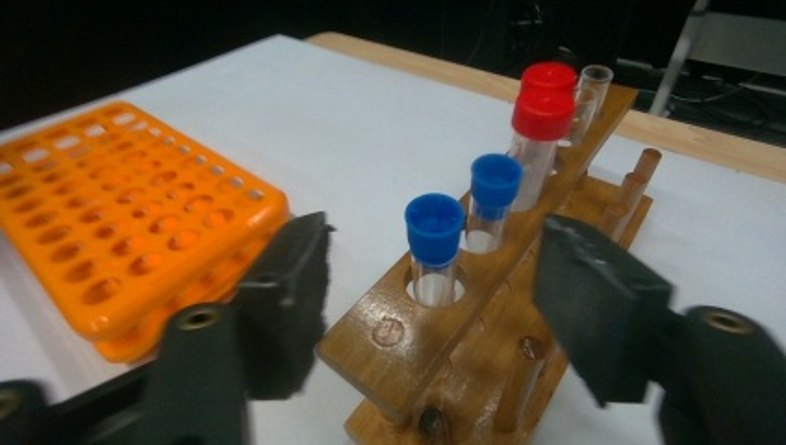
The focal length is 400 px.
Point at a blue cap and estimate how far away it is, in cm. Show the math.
Position in the image: (434, 210)
Opposite edges: (408, 229), (460, 229)
Size in the image = 460 - 408 = 52 px
True size ≈ 1.2 cm
Distance = focal length × true size / size in the image = 400 × 1.2 / 52 = 9.2 cm
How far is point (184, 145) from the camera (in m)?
0.298
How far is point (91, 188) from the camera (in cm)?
26.3
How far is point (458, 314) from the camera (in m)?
0.133
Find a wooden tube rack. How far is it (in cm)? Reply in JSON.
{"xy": [427, 356], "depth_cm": 12.3}
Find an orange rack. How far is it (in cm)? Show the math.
Position in the image: (139, 221)
Opposite edges: (37, 276), (211, 153)
Size in the image = √((211 - 37)² + (276 - 153)²) = 213 px
True size ≈ 12.3 cm
Distance = focal length × true size / size in the image = 400 × 12.3 / 213 = 23.1 cm
